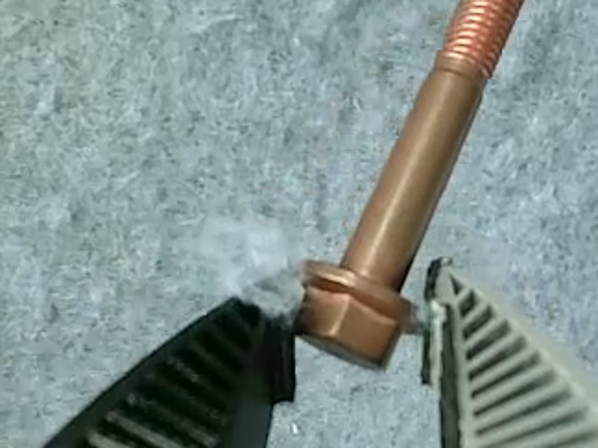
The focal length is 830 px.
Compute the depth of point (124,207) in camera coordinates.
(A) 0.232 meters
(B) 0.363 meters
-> A
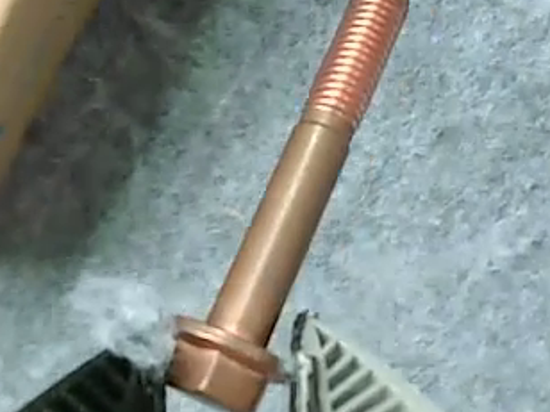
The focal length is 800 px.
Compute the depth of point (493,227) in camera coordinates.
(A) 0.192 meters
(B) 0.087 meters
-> A
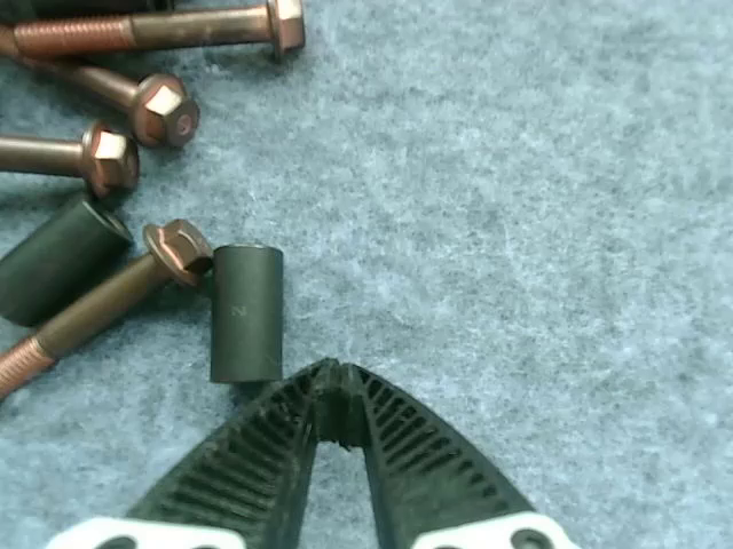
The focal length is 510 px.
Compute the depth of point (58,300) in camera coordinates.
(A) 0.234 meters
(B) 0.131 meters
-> B
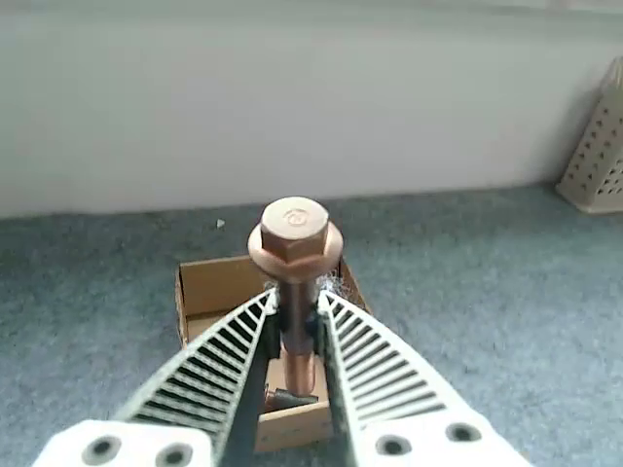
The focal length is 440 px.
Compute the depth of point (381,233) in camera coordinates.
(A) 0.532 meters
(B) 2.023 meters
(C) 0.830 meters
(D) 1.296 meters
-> A
